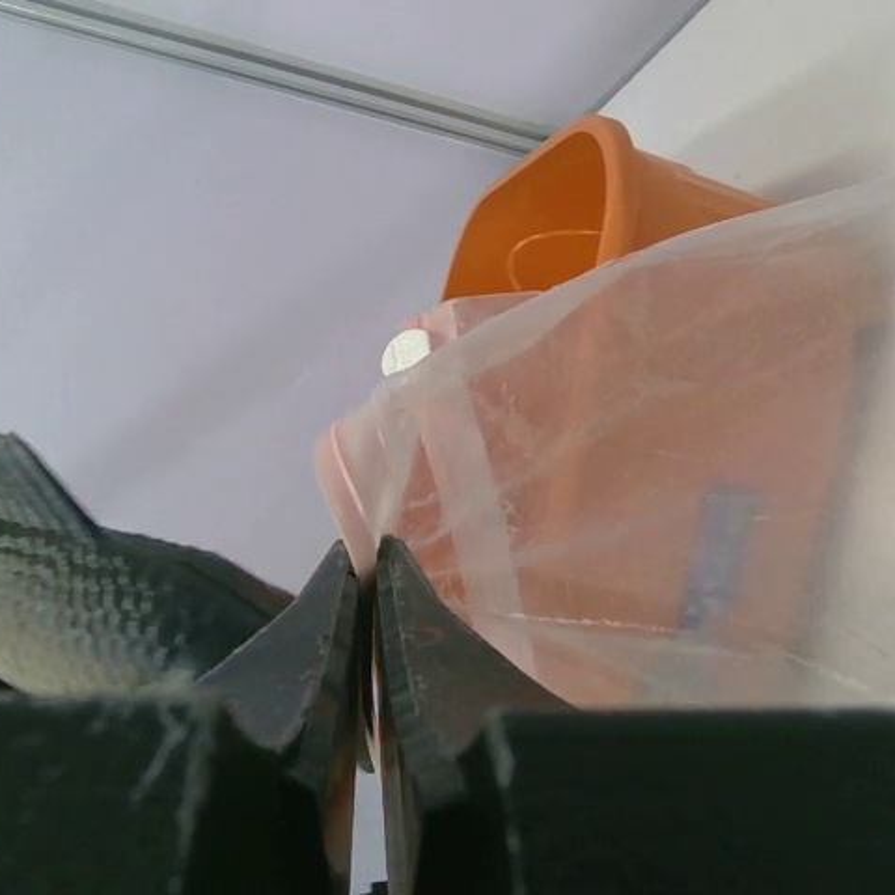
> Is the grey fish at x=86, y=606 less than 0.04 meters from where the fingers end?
No
